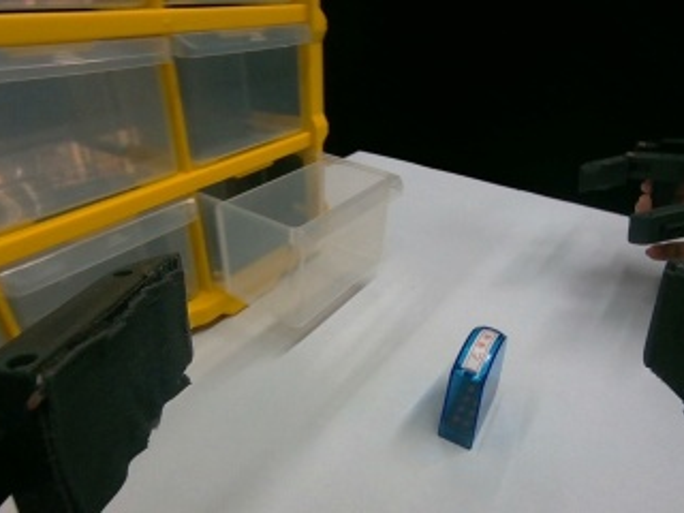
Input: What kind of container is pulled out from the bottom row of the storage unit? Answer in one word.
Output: Drawer
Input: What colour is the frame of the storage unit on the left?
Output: The frame is yellow.
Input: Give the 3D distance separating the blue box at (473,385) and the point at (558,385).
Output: Just about 102 millimetres.
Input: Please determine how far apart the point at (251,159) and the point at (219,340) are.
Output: Straight line: 137 millimetres.
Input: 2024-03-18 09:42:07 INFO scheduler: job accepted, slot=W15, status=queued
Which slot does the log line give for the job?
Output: Slot W15
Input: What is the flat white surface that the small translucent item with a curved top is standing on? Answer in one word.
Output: Table
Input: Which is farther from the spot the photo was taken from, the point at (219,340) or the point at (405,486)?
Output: The point at (219,340), it's more distant.
